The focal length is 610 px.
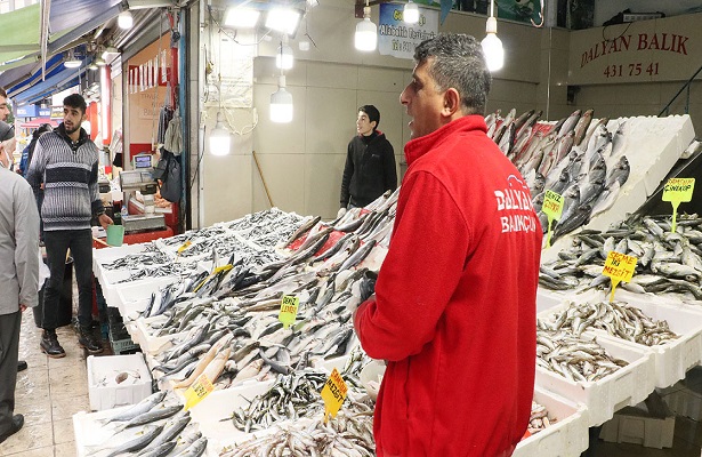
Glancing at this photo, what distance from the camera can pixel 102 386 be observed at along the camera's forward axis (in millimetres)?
3684

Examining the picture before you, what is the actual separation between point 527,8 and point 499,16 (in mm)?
844

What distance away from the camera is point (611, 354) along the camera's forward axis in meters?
3.24

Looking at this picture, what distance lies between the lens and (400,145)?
10.9 metres

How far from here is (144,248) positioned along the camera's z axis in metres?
6.57

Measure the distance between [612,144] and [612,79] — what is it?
28.5 ft

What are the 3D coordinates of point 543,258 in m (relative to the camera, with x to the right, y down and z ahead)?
(1.47, 0.23, 4.61)

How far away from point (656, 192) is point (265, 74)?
18.1 ft

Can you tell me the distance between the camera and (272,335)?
3.66 m

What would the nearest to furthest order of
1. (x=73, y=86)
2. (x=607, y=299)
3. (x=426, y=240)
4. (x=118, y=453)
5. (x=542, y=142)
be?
(x=426, y=240), (x=118, y=453), (x=607, y=299), (x=542, y=142), (x=73, y=86)

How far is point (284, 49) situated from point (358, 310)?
233 inches

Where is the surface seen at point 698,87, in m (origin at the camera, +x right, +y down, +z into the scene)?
(6.78, -2.76, 11.84)

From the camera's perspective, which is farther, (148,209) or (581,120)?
(148,209)

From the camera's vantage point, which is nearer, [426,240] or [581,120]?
[426,240]

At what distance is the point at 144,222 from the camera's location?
7414mm

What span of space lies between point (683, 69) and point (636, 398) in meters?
10.7

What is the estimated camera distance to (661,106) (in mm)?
12266

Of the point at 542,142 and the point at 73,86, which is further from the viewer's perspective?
the point at 73,86

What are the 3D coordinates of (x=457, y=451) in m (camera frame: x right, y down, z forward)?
(0.31, 0.64, 1.75)

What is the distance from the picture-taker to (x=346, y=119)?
995 centimetres

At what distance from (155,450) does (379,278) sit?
1.44 meters

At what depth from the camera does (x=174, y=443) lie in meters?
2.59

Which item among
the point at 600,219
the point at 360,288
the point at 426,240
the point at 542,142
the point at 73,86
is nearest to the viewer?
the point at 426,240
